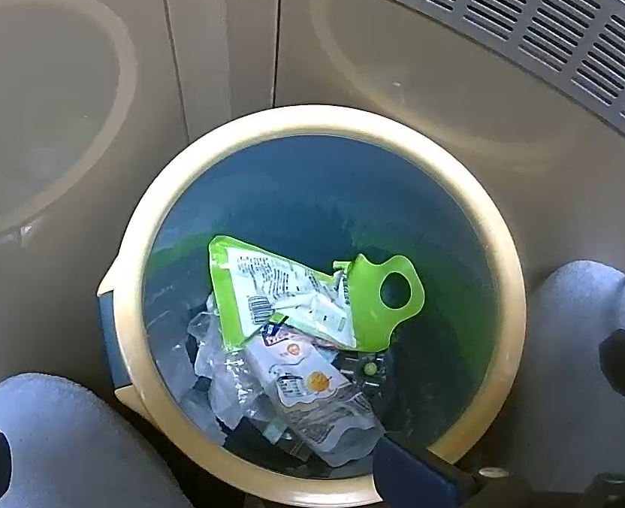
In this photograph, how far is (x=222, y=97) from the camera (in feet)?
1.625

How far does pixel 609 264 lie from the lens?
42.4 centimetres

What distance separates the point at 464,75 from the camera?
0.362 metres

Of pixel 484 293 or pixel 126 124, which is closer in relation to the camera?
pixel 126 124

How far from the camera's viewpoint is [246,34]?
0.430m

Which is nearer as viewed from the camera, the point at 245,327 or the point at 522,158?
the point at 522,158

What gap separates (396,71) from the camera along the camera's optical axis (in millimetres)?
392

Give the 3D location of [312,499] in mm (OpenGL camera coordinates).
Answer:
(5, -162, -348)

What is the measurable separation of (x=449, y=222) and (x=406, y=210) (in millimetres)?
47

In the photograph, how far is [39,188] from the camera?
0.996ft

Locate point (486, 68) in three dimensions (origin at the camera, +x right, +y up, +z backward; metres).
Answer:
(0.119, 0.122, -0.346)

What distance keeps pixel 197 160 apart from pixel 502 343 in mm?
258

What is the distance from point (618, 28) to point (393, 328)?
346mm

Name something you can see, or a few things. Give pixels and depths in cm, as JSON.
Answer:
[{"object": "metal vent grille", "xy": [543, 17], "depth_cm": 28.7}]

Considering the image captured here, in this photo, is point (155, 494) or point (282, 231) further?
point (282, 231)

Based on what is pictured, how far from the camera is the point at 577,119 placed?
335mm

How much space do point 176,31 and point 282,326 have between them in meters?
0.287

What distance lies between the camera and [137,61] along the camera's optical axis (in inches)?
13.31
